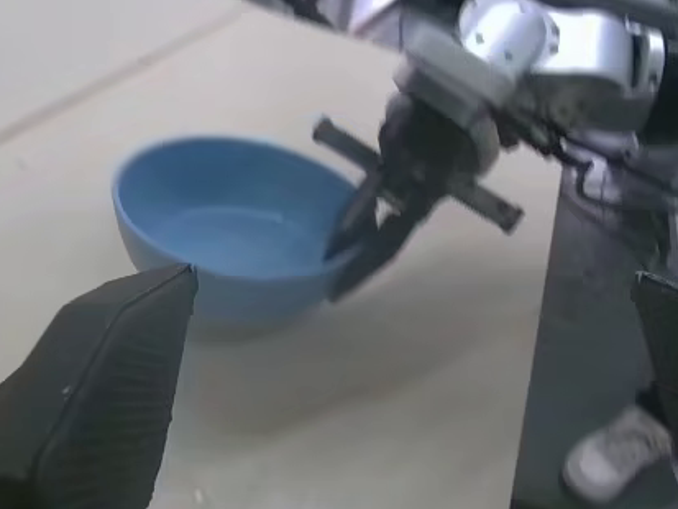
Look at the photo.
In this picture, how far from the camera is the bowl at (217, 225)?

14.9 in

Judging from the image, how far is the bowl at (217, 225) from the point at (311, 281)?

3.7 in

How far is the point at (396, 380) from the point at (210, 4)?

23.3 in

Please compute the straight-line distance between the point at (450, 178) and the point at (598, 96).

3.8 in

